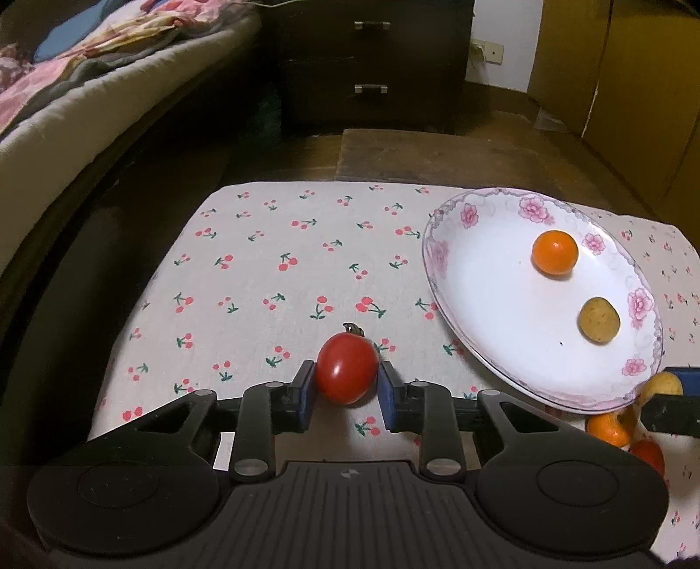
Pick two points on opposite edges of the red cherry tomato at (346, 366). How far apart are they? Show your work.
Physical size ≈ 3.4 cm
Edges: (342, 404), (351, 332)
Size in the image = √((351 - 342)² + (404 - 332)²) = 73 px
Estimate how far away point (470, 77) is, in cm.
106.1
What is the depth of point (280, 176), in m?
0.765
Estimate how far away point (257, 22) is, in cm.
57.7
